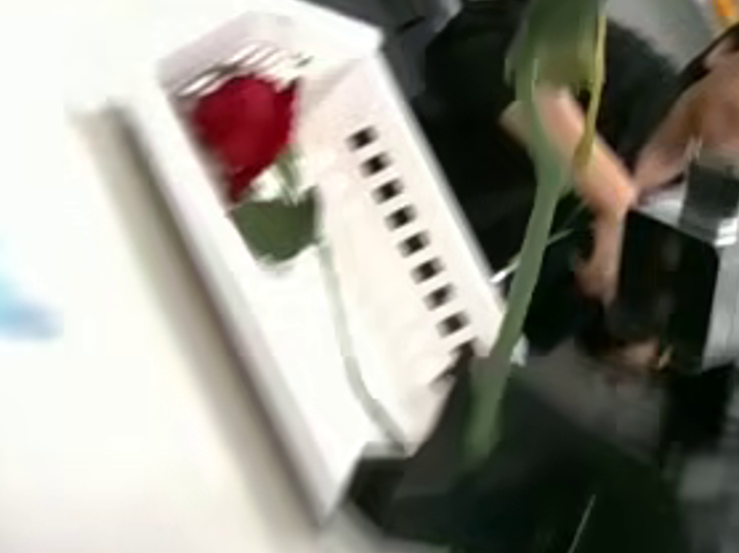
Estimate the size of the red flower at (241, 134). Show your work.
True size ≈ 7.0 cm
Opposite edges: (208, 153), (296, 103)
Size in the image = sqrt((296 - 208)^2 + (153 - 103)^2) = 101 px
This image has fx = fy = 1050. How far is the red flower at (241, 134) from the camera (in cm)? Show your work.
Depth = focal length * true size / size in the image = 1050 * 7.0 / 101 = 72.8 cm
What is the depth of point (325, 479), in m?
0.629
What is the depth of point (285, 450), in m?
0.656
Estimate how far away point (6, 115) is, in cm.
55.5
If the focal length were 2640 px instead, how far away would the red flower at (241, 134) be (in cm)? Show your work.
Depth = focal length * true size / size in the image = 2640 * 7.0 / 101 = 183.0 cm
